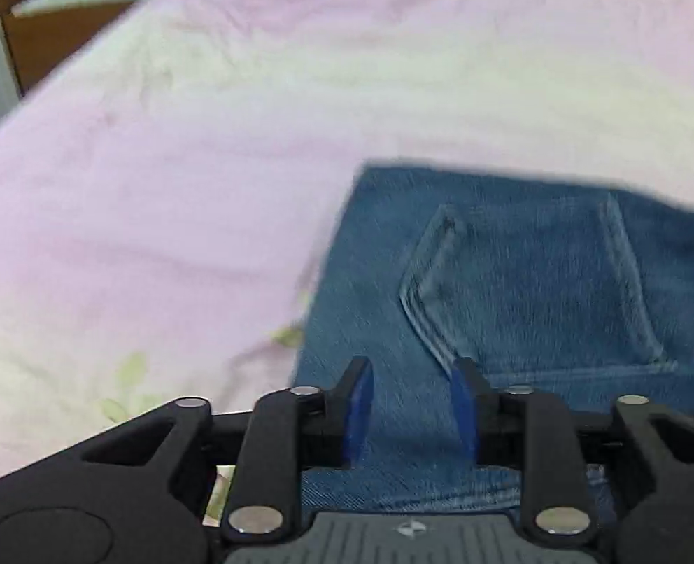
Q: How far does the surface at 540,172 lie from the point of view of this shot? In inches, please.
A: About 16.5in from the camera.
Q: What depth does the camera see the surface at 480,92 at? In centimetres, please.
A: Estimated at 50.9cm.
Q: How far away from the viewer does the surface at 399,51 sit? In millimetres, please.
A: The surface at 399,51 sits about 573mm away.
